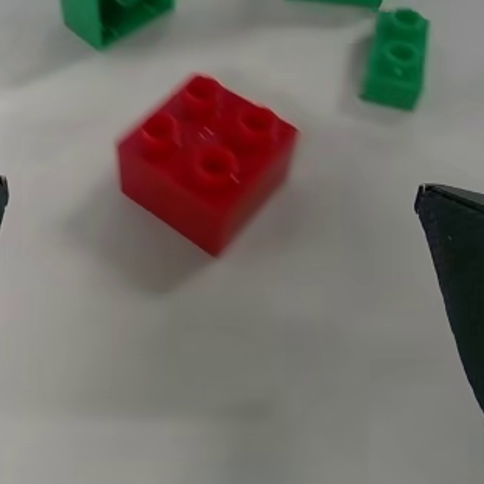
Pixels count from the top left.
width of the red block @ x=205, y=157: 0.035 m.
